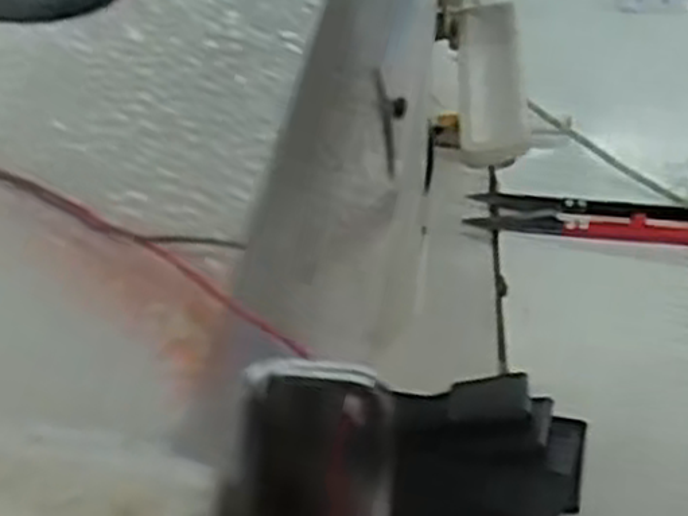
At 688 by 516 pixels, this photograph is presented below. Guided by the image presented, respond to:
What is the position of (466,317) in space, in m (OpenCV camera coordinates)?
(0.045, 0.022, 0.389)

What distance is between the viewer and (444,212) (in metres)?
0.436

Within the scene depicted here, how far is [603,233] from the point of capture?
1.414ft

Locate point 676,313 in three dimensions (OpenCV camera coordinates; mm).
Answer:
(123, 20, 398)

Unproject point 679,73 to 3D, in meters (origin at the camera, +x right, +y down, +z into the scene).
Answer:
(0.198, -0.109, 0.630)

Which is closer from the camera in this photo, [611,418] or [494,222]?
[611,418]

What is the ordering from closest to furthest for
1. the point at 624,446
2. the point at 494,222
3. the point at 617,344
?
the point at 624,446 < the point at 617,344 < the point at 494,222

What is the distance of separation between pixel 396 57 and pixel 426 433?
187 millimetres

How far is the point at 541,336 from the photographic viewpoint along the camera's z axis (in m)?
0.390

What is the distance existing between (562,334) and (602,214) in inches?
2.86

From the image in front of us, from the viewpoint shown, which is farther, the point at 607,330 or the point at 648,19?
the point at 648,19

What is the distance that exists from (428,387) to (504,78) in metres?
0.137

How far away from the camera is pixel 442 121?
482 millimetres

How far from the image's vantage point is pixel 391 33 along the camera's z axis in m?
0.439

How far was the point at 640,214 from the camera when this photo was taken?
1.432 ft

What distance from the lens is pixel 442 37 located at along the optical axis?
45.2cm

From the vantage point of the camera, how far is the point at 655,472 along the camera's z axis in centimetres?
34.1

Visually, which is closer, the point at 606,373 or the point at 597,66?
the point at 606,373

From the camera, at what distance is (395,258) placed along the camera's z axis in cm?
39.3

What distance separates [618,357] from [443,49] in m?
0.150

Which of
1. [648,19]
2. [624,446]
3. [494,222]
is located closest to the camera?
[624,446]

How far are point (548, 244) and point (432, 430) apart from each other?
0.124 m
